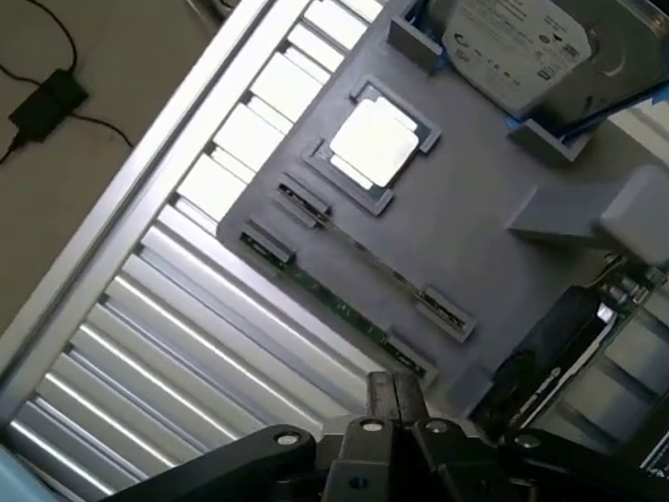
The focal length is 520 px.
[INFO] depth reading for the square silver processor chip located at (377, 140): 12 in
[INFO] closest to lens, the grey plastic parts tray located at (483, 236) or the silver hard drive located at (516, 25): the silver hard drive
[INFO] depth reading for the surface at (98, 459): 14 in
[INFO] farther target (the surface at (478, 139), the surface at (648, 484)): the surface at (478, 139)
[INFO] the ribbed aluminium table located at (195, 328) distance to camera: 13 in
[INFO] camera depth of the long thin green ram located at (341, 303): 13 in
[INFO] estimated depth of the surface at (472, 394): 12 in
